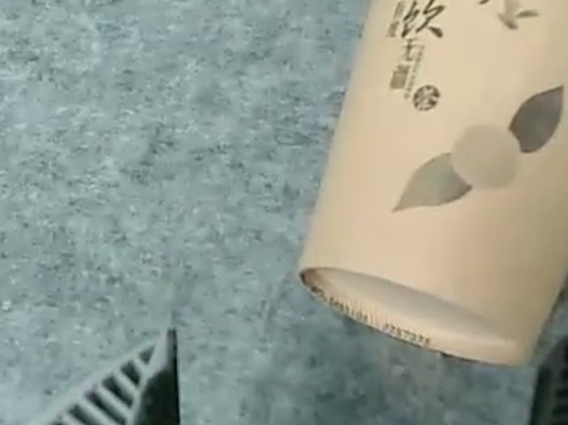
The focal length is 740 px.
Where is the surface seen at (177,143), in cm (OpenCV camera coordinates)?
(-2.8, -1.8, 19.1)

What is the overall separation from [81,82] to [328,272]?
0.090 meters

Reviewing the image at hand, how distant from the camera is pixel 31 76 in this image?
198mm

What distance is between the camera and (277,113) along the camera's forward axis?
0.193 metres

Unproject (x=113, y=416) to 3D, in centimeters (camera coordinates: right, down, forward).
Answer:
(-2.3, 2.8, 10.1)

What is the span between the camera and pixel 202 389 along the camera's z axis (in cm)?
16.6

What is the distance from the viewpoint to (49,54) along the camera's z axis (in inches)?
7.91

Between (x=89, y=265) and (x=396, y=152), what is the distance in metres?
0.082

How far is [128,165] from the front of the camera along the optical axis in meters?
0.188

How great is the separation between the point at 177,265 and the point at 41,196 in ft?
0.132

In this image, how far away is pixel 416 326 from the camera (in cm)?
16.5

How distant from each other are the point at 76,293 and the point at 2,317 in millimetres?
18

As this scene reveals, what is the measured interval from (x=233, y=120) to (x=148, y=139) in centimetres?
2.3

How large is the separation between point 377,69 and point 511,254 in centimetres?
4.4

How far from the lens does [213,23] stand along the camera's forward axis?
20.5cm

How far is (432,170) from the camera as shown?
0.135m

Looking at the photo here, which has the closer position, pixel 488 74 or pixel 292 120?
pixel 488 74

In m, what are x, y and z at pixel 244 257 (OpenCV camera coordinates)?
(-0.009, 0.011, 0.178)

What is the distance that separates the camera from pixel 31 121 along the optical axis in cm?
19.3

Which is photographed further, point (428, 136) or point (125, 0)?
point (125, 0)

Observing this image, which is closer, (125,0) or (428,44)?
(428,44)
